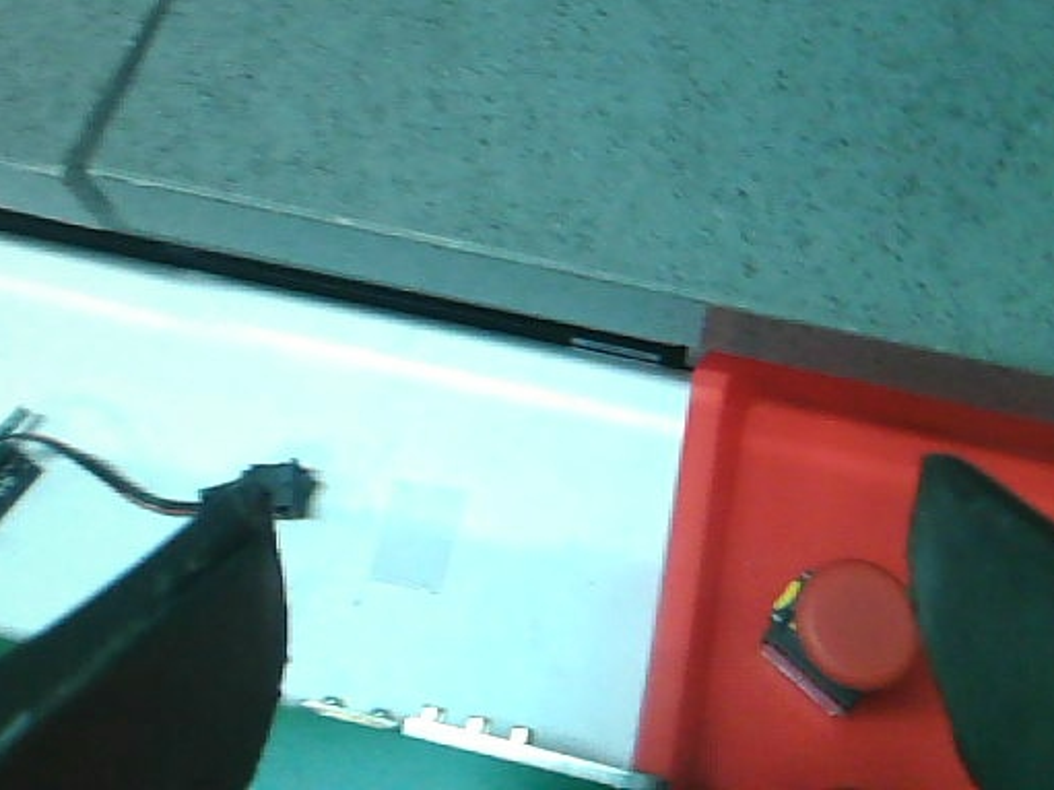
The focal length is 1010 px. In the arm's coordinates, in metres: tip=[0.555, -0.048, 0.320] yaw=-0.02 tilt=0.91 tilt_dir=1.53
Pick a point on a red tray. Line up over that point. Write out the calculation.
Red tray: at (803, 461)
Going straight down, the gripper lands at: (602, 754)
Gap right in the picture ~ 0.085 m
Gap up in the picture ~ 0.116 m
Picture right, in the arm's axes = (cos(yaw), sin(yaw)) = (cos(-0.02), sin(-0.02)) = (1.000, -0.020)
Picture up, in the arm's axes = (-sin(yaw), cos(yaw)) = (0.020, 1.000)
Move = gap right * picture right + gap up * picture up = 0.085 * (1.000, -0.020) + 0.116 * (0.020, 1.000) = (0.087, 0.114) m
New position = tip + move = (0.555, -0.048) + (0.087, 0.114) = (0.642, 0.066) m
Distance to move = sqrt(0.087**2 + 0.114**2) = 0.143 m
Already lined up (within 0.02 m)? 0.143 >= 0.02, so no
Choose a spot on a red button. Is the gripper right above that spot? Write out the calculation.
Red button: at (859, 630)
Going straight down, the gripper lands at: (602, 754)
Gap right in the picture ~ 0.079 m
Gap up in the picture ~ 0.035 m
Picture right, in the arm's axes = (cos(yaw), sin(yaw)) = (cos(-0.02), sin(-0.02)) = (1.000, -0.020)
Picture up, in the arm's axes = (-sin(yaw), cos(yaw)) = (0.020, 1.000)
Move = gap right * picture right + gap up * picture up = 0.079 * (1.000, -0.020) + 0.035 * (0.020, 1.000) = (0.080, 0.033) m
New position = tip + move = (0.555, -0.048) + (0.080, 0.033) = (0.635, -0.015) m
Distance to move = sqrt(0.080**2 + 0.033**2) = 0.087 m
Lined up (within 0.02 m)? 0.087 >= 0.02, so no
